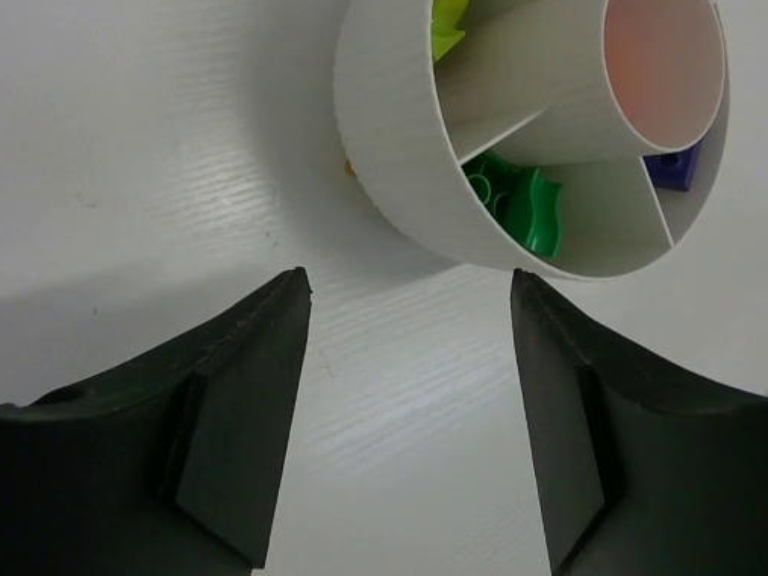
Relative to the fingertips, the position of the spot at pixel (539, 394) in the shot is lower.
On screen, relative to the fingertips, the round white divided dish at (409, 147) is higher.
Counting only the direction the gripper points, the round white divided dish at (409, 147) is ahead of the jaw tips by 5.4 cm.
